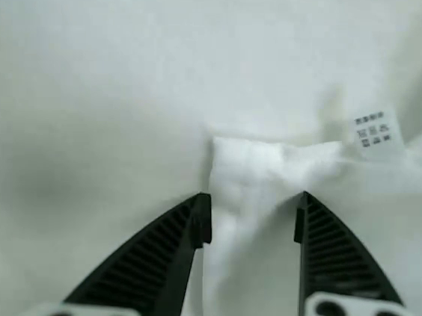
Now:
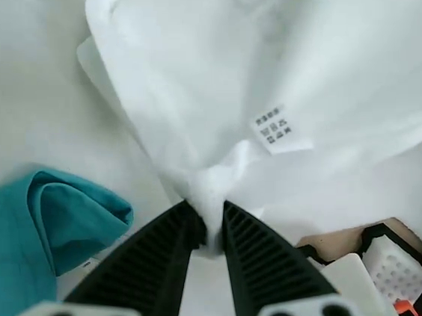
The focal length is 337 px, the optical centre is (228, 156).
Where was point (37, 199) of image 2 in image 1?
out of view
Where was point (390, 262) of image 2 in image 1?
out of view
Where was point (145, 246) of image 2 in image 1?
on the gripper
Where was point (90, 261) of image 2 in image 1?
out of view
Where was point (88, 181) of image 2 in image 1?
out of view
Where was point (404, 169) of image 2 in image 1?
out of view
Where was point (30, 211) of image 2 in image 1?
out of view
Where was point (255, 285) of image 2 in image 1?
on the gripper
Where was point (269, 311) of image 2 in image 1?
on the gripper
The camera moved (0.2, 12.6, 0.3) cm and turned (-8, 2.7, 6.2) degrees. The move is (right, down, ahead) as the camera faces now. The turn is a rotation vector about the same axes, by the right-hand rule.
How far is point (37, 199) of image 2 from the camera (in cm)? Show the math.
In image 1: out of view, so can't triangulate
Depth by eye ≈ 18.8 cm
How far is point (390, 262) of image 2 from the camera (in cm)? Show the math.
In image 1: out of view, so can't triangulate
Depth by eye ≈ 23.8 cm
